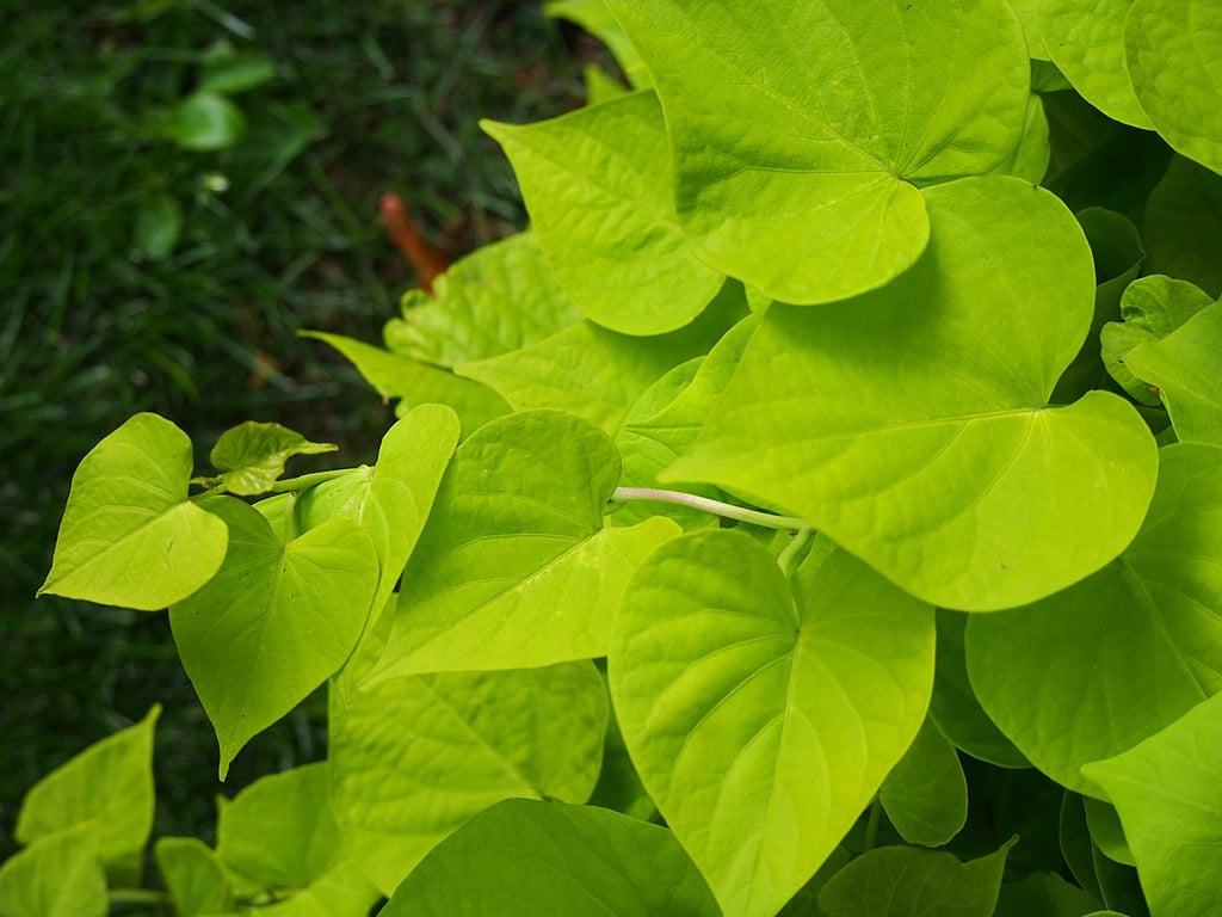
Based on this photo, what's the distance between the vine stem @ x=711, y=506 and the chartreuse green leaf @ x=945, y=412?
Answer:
approx. 6.7 cm
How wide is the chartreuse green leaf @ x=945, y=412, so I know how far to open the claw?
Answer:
approx. 9.8 cm
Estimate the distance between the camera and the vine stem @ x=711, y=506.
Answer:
approx. 41.6 cm
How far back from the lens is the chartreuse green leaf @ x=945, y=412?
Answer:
approx. 37.4 cm
